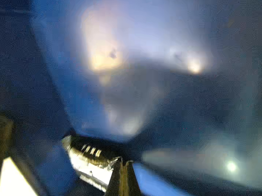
If you measured straight from the surface at x=117, y=11 to the black packet @ x=91, y=154 with a ruler, what would you get?
A. 16.4 cm
B. 11.5 cm
B. 11.5 cm
is the black packet @ x=91, y=154 closer than 6 cm to the camera
A. No
B. Yes
A. No
Next: the surface at x=57, y=118 or the surface at x=122, y=64, which is closer to the camera?
A. the surface at x=122, y=64
B. the surface at x=57, y=118
A. the surface at x=122, y=64
Which is nearest the camera out of the surface at x=53, y=142 and the surface at x=9, y=152?
A. the surface at x=9, y=152
B. the surface at x=53, y=142
A. the surface at x=9, y=152
I'm trying to figure out if the surface at x=117, y=11 or the surface at x=99, y=147 is closer to the camera. Which?
A. the surface at x=99, y=147
B. the surface at x=117, y=11
B. the surface at x=117, y=11
From this vantage point, how far off is the surface at x=35, y=149?
A. 4.7 cm
B. 11.1 cm
C. 3.1 cm
D. 7.2 cm
B. 11.1 cm
What is the distance between the surface at x=35, y=149 and the surface at x=99, y=147, measured point to point?
A. 6.1 cm
B. 0.8 cm
C. 3.1 cm
D. 1.6 cm
A. 6.1 cm
